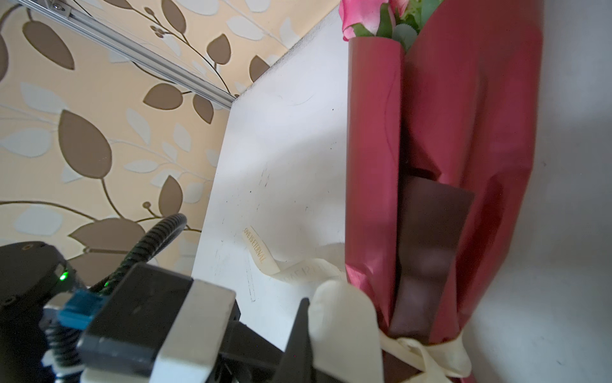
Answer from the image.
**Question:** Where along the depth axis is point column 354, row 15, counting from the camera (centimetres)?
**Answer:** 19.4 cm.

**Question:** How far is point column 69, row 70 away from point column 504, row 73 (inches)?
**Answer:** 31.3 in.

